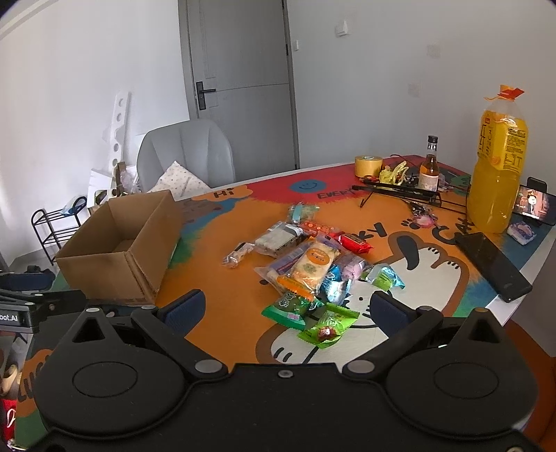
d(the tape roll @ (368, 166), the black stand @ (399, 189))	12.1 cm
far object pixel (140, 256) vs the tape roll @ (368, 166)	the tape roll @ (368, 166)
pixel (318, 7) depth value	120.8 cm
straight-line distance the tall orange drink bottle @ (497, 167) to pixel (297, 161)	203.1 cm
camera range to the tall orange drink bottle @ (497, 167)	34.7 cm
